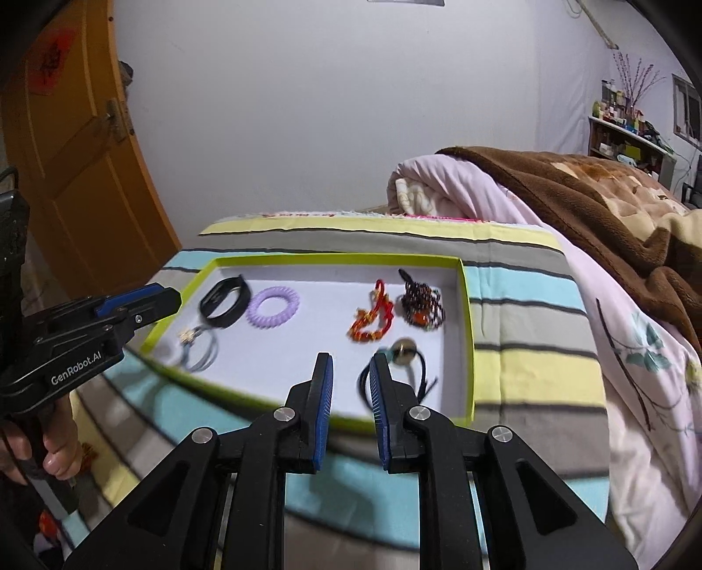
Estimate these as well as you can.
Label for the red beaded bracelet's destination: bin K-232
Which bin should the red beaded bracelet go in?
Bin K-232

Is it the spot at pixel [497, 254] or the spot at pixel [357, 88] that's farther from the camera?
The spot at pixel [357, 88].

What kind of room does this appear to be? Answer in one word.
Bedroom

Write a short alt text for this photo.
Black grippers face a shallow white tray with a green rim holding bracelets and hair ties on a striped cloth.

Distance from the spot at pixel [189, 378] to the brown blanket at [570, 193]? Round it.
Approximately 65 cm.

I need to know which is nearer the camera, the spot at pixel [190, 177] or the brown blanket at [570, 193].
The brown blanket at [570, 193].

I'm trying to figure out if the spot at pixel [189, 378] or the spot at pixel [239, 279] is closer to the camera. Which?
The spot at pixel [189, 378].

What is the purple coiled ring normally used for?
Tying back hair

